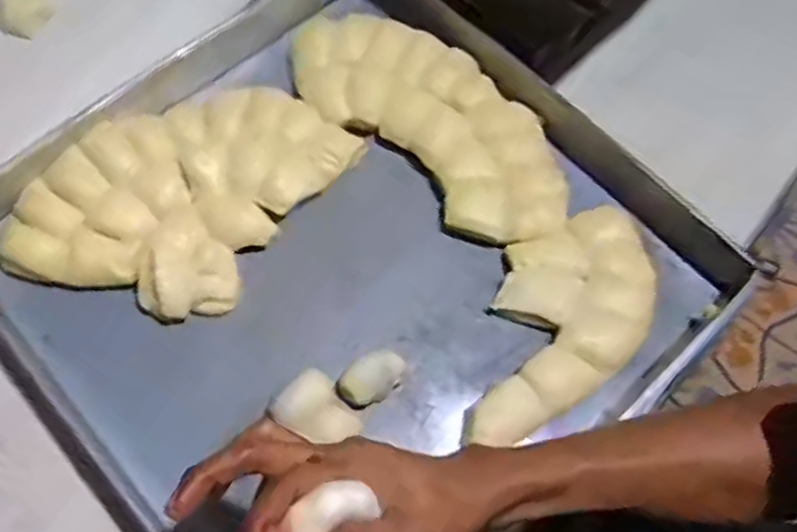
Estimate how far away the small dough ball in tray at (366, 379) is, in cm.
53.4
